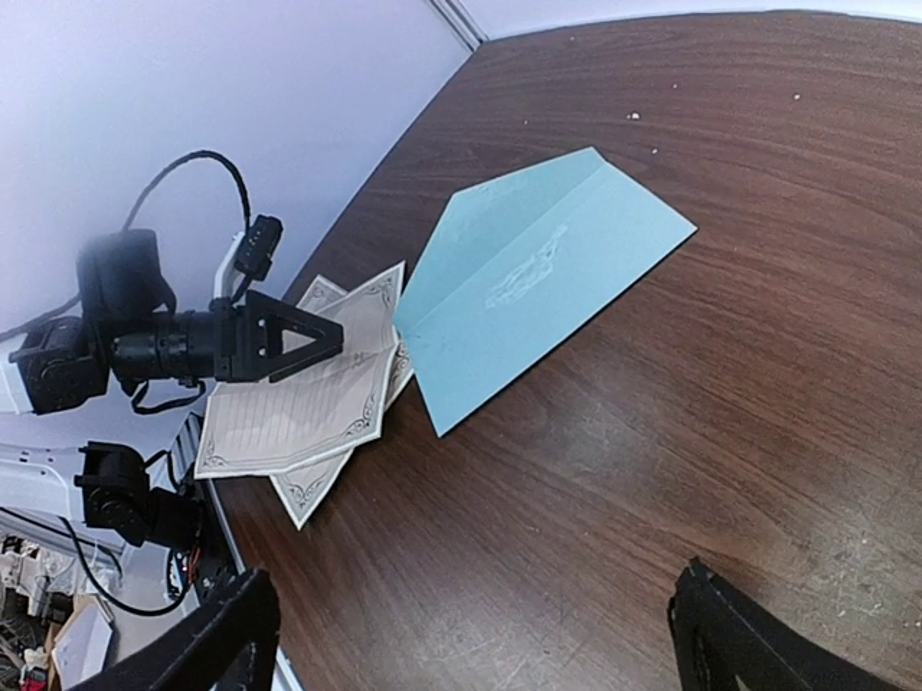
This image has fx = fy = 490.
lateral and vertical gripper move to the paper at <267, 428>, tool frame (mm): 197 left and 167 down
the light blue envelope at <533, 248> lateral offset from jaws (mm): 46 right
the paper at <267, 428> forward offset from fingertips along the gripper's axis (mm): 309
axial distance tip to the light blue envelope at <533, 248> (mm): 292
